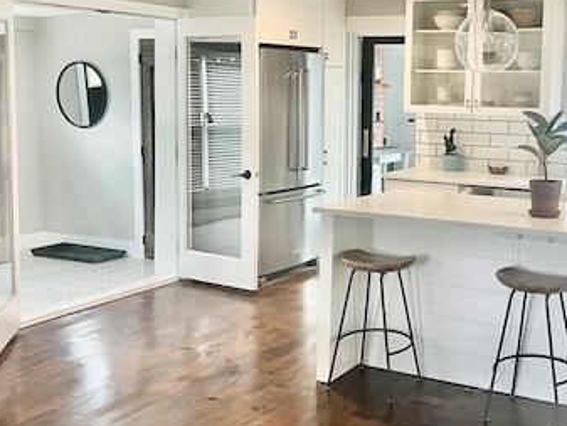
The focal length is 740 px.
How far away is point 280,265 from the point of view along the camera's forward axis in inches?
244

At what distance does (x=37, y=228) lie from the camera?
778cm

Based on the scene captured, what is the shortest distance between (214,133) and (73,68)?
2142 mm

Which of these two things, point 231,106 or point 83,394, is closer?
point 83,394

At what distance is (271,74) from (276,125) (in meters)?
0.41

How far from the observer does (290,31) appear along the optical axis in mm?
6009

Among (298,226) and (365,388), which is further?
(298,226)

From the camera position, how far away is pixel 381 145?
735 centimetres

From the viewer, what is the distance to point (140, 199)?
23.2 ft

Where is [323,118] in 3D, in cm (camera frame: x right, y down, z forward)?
(36, -85, 660)

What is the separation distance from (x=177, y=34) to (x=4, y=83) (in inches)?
68.6

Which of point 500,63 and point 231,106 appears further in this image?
point 231,106

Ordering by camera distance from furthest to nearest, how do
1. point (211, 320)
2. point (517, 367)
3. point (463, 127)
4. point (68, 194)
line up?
1. point (68, 194)
2. point (463, 127)
3. point (211, 320)
4. point (517, 367)

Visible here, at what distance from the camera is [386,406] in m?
3.83

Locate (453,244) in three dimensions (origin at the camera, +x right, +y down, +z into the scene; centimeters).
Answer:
(93, 18, 402)

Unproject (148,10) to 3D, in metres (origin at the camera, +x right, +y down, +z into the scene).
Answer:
(-1.00, -1.52, 5.61)

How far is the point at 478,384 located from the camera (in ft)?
13.2

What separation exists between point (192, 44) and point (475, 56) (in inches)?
105

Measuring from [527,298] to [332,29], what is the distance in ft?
11.7

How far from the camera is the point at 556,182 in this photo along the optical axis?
12.0 ft

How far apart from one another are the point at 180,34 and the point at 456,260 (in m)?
3.05

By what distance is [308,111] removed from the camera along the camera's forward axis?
250 inches

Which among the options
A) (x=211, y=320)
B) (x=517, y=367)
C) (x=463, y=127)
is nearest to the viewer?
(x=517, y=367)
